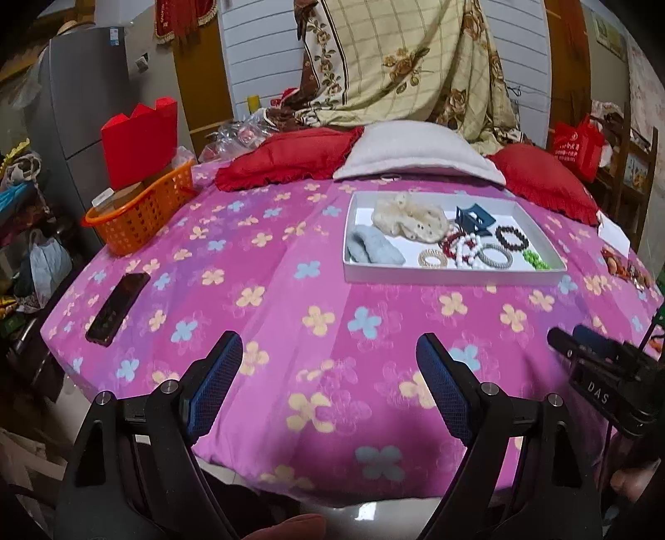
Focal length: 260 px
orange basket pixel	(137, 220)
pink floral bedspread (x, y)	(291, 332)
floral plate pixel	not in frame
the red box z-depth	38.2 centimetres
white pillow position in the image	(416, 152)
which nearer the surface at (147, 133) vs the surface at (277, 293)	the surface at (277, 293)
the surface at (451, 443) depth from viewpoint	16.4 centimetres
